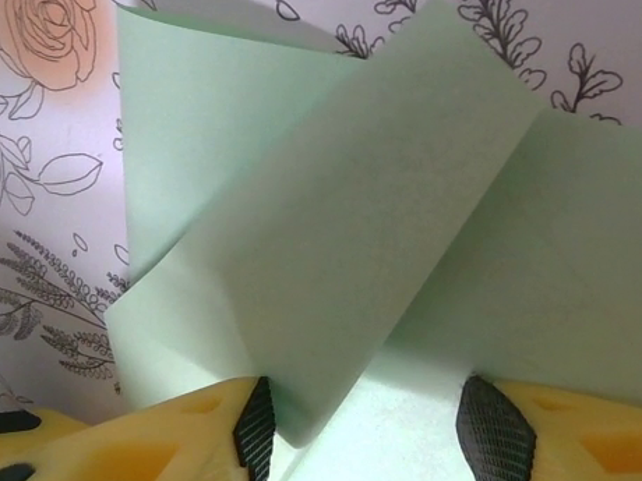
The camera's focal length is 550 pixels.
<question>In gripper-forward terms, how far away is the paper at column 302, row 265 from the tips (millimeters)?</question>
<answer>7 millimeters</answer>
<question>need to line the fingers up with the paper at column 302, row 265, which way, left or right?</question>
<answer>left</answer>
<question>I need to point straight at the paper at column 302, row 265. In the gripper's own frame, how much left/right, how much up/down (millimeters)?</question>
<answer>left: 13 millimeters, then up: 23 millimeters</answer>
